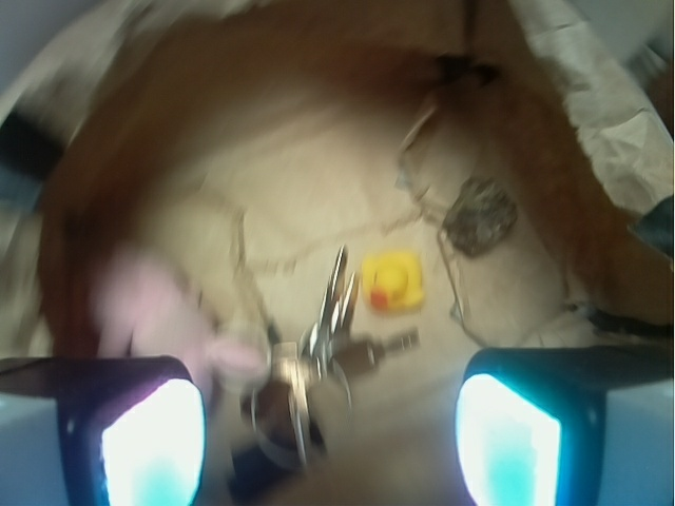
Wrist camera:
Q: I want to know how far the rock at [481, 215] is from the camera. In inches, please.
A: 7 in
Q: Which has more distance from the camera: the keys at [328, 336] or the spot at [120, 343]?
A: the keys at [328, 336]
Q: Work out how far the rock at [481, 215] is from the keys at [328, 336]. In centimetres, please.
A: 10 cm
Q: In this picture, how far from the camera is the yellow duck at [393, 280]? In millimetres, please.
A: 169 mm
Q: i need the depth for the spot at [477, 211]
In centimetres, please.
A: 17 cm
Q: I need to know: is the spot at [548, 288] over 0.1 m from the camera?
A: yes
